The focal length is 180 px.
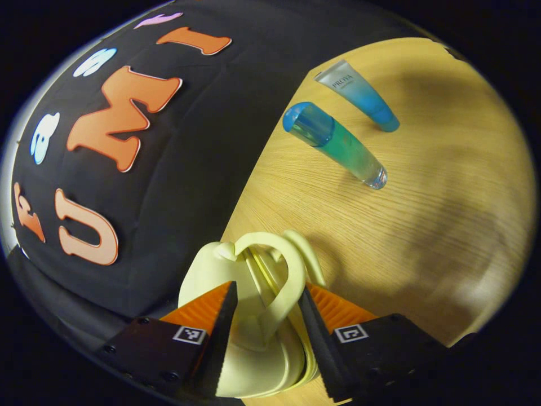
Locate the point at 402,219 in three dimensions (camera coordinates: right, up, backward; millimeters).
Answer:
(152, -20, -167)

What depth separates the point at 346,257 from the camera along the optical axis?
0.215 m

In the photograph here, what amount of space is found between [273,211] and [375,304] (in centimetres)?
33.0

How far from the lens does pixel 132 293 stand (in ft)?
1.739

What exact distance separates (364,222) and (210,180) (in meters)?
0.528

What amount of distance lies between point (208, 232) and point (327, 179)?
1.692 feet

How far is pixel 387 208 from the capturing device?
189 millimetres

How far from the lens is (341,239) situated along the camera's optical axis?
0.234 m

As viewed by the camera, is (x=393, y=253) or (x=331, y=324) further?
(x=393, y=253)

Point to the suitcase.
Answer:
(249, 316)

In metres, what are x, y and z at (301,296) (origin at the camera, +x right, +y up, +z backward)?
(0.024, -0.082, -0.121)

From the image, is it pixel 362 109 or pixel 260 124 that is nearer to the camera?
pixel 362 109

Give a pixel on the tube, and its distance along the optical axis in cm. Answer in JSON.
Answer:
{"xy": [359, 97], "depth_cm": 16.3}

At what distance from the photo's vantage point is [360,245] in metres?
0.205

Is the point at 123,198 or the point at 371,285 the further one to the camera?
the point at 123,198

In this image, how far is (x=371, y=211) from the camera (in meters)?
0.210

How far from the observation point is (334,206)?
273 millimetres

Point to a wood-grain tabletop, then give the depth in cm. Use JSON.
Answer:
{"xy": [412, 225], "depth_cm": 15.2}

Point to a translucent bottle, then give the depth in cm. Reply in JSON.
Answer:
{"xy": [333, 144], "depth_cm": 14.8}

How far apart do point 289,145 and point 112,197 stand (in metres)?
0.613

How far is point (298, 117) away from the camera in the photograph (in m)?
0.128
